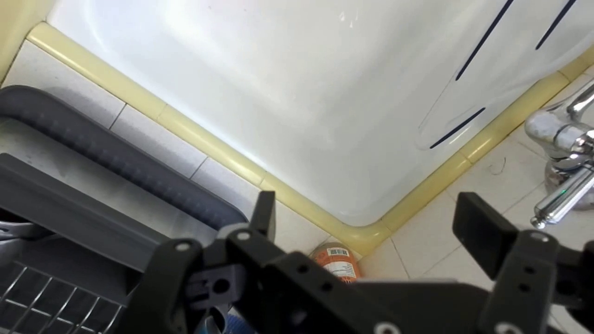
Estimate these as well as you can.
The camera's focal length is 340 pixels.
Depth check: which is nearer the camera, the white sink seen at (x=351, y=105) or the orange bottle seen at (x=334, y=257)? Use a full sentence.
Looking at the white sink seen at (x=351, y=105) and the orange bottle seen at (x=334, y=257), the camera sits closer to the orange bottle.
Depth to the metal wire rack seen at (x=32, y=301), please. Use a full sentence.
The metal wire rack seen at (x=32, y=301) sits 0.449 meters from the camera.
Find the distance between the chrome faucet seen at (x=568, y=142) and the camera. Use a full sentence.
The distance from the camera to the chrome faucet seen at (x=568, y=142) is 0.283 meters.
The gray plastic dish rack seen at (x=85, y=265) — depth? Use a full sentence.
The gray plastic dish rack seen at (x=85, y=265) is at a depth of 0.328 meters.
